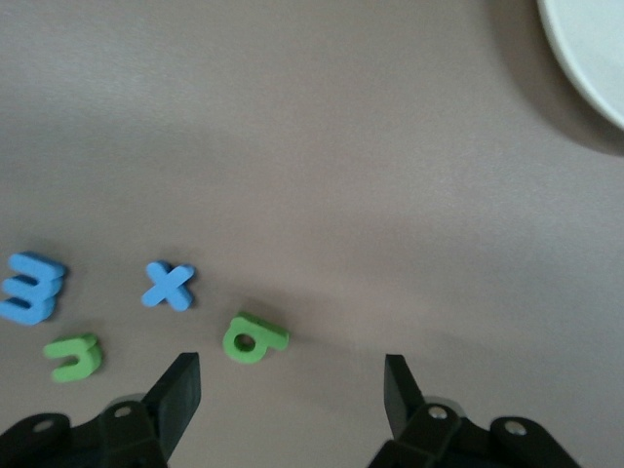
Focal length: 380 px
1. Report the depth value at pixel (452,68). In centimeters, please.
~18 cm
2. How far off is pixel (205,302) from pixel (439,154) (centimeters)?
~15 cm
3. dist pixel (295,340) to pixel (393,400) (centimeters)?
~8 cm
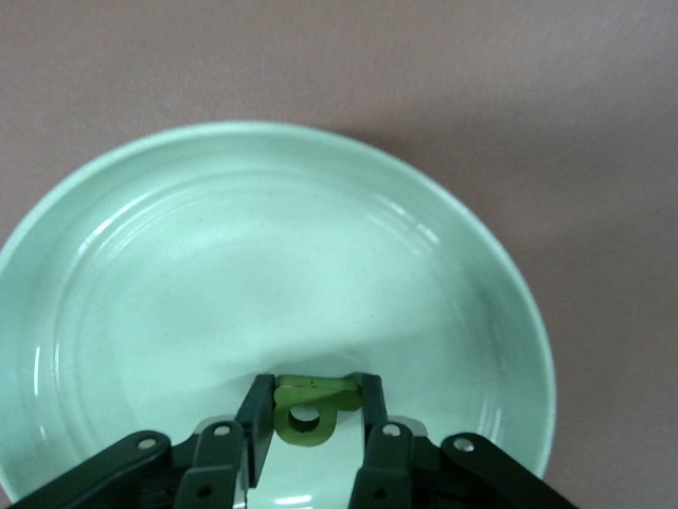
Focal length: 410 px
4. Report the depth value at pixel (444,113). In centimeters, please.
~14 cm
5. How far off is pixel (388,408) from pixel (356,195) (centimeters)?
~9 cm
6. dist pixel (444,113) to pixel (558,302) (centimeters)?
~8 cm
